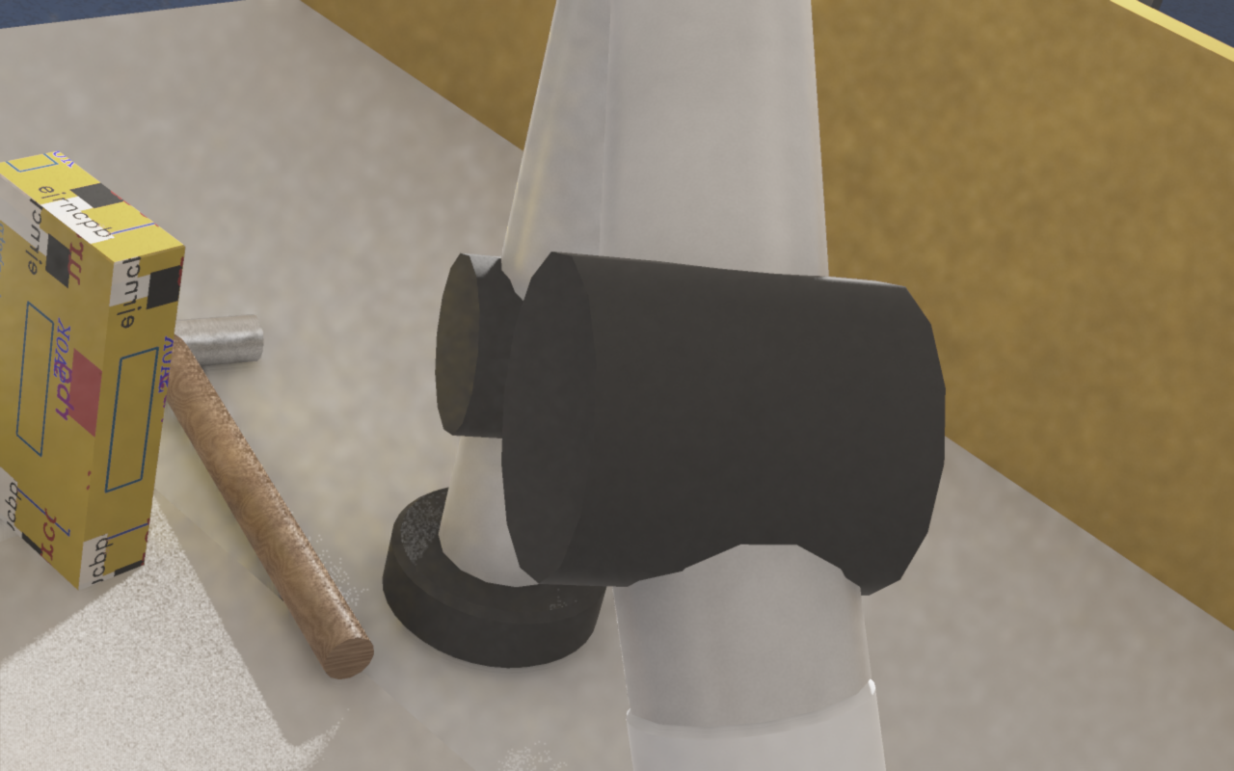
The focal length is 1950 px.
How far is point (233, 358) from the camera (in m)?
1.092
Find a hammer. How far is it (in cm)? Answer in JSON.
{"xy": [258, 491], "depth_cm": 96.6}
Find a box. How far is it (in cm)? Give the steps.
Location: (81, 365)
Opposite edges: (93, 177), (93, 584)
Size in pixels = 584 - 177 = 407 px
True size ~ 19.1 cm
Depth = focal length * true size / size in pixels = 1950 * 19.1 / 407 = 91.5 cm
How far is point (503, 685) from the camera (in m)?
0.925
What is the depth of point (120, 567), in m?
0.926
